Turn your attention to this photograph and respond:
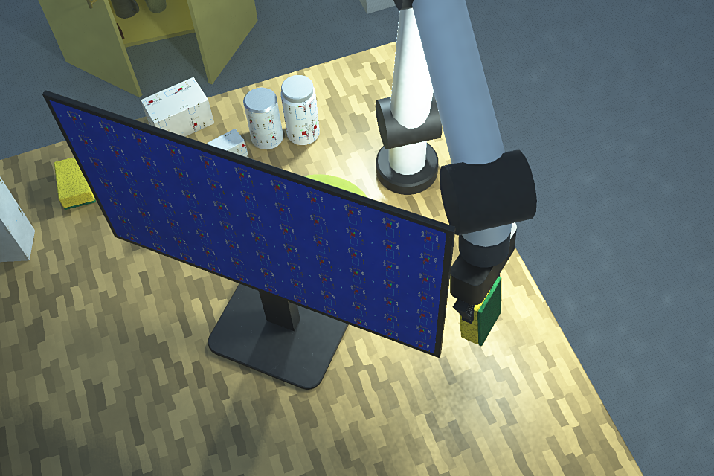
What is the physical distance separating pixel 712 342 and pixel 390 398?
1264mm

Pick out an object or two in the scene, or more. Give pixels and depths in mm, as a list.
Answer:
- can (263, 118): 1683 mm
- monitor (267, 243): 1274 mm

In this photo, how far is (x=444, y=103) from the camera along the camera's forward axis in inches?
44.79

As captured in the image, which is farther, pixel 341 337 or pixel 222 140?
pixel 222 140

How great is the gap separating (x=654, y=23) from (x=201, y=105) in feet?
6.211

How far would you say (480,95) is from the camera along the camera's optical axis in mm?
1129

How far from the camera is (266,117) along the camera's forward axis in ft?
5.524

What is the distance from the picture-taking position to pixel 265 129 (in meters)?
1.710

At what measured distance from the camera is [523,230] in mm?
2564

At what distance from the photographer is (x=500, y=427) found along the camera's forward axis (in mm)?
1441

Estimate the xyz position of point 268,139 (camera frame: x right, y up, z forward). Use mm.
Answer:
(-177, 198, 1739)

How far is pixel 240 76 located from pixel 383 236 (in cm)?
193.7

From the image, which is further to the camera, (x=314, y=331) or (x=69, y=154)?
(x=69, y=154)

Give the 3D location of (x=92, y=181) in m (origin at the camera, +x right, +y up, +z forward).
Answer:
(-0.412, 0.089, 1.346)

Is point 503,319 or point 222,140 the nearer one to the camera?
point 503,319

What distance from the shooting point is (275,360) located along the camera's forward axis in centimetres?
150.9

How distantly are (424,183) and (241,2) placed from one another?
1497 millimetres

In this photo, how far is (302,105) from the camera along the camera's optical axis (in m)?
1.665
